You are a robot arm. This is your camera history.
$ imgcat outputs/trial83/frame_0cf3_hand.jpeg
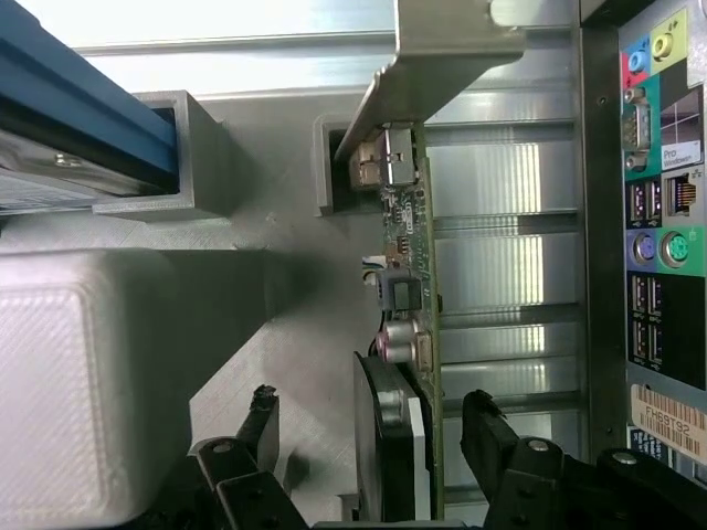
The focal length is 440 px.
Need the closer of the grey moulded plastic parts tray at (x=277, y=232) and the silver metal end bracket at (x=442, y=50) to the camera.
The silver metal end bracket.

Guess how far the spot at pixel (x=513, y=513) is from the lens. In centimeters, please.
7.6cm.

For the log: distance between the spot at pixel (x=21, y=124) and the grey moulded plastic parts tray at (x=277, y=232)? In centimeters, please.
10.9cm.

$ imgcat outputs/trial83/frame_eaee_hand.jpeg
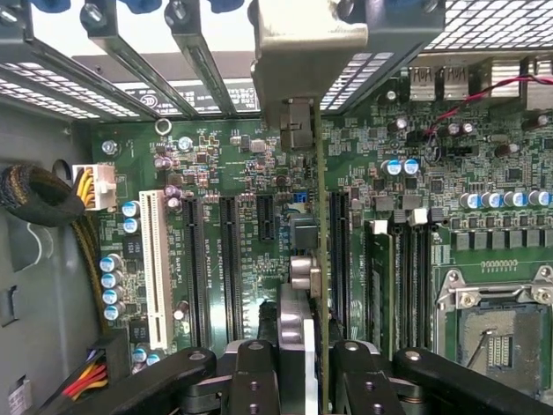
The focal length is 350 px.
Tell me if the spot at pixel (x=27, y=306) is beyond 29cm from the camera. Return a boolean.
False

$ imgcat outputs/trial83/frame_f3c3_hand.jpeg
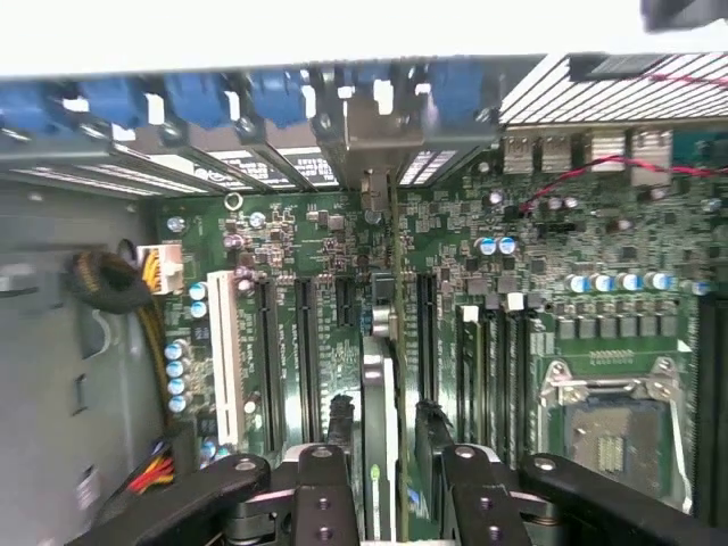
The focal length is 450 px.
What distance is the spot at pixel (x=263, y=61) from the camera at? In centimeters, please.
7.5cm.

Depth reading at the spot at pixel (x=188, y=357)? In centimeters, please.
23.1cm.

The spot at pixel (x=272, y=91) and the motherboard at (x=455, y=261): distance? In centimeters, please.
14.5cm.

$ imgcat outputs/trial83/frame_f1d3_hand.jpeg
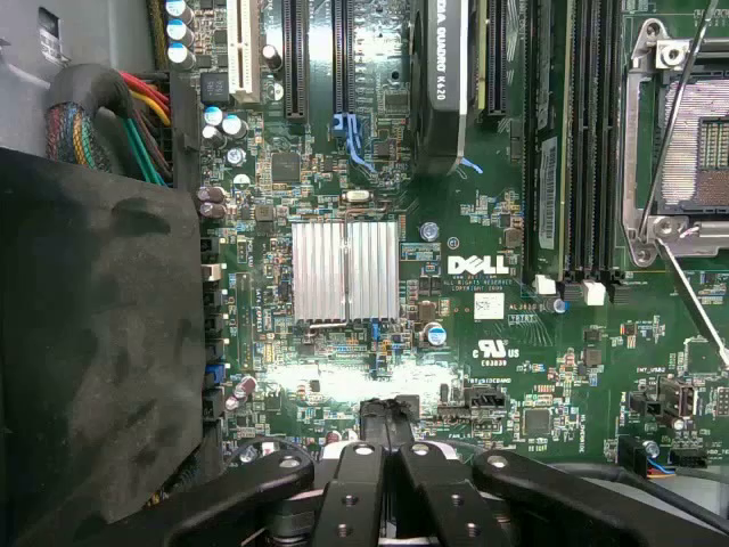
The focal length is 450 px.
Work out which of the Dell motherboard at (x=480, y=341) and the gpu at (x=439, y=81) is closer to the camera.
The gpu.

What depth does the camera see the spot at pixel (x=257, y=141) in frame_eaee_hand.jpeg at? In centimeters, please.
19.1cm.

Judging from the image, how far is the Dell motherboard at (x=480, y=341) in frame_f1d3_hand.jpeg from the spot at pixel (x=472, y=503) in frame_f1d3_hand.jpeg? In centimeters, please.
17.6cm.

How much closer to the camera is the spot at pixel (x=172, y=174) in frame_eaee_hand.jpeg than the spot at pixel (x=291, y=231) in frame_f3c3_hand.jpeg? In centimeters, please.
3.4cm.

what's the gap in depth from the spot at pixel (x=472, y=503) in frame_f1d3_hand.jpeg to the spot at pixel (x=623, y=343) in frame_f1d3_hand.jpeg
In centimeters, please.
16.8cm.

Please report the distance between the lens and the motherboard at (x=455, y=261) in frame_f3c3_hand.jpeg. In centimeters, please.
22.7cm.

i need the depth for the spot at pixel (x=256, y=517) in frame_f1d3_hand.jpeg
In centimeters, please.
9.2cm.

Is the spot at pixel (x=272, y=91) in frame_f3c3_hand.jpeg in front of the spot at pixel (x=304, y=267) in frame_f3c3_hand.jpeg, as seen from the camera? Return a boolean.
True

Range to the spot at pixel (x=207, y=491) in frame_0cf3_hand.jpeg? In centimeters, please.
8.8cm.

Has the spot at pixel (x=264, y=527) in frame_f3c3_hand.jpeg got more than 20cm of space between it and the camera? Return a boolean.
False

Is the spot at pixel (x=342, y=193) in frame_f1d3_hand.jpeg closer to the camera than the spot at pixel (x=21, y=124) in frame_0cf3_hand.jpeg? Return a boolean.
False

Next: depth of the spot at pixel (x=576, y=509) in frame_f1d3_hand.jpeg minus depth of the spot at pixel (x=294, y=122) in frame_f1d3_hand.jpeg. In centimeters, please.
-16.8cm.

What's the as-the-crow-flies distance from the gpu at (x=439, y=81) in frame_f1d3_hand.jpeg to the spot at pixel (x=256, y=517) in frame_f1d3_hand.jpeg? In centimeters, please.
17.0cm.

